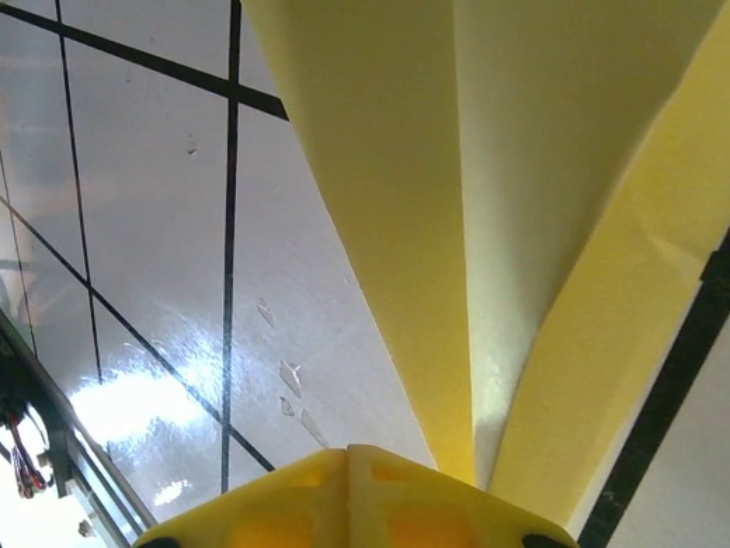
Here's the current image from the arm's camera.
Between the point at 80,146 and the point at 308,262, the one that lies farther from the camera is the point at 80,146.
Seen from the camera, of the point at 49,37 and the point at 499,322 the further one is the point at 49,37.
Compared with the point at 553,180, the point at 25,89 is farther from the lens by fourteen centimetres.
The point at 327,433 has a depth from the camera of thirteen centimetres.
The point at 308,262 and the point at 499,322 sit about five centimetres from each other.
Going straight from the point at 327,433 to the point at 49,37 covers seventeen centimetres.
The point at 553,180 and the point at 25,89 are twenty-two centimetres apart.
